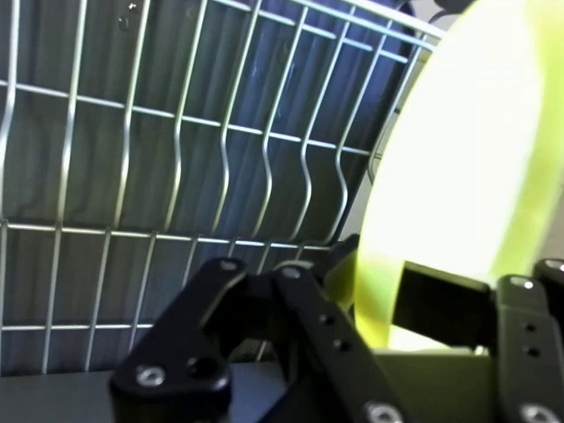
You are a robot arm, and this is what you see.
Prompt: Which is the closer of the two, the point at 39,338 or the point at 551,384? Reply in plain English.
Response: The point at 551,384, it seems.

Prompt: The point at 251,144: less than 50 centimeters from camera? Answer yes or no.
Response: yes

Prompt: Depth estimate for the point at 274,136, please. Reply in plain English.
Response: Somewhere near 31 centimeters.

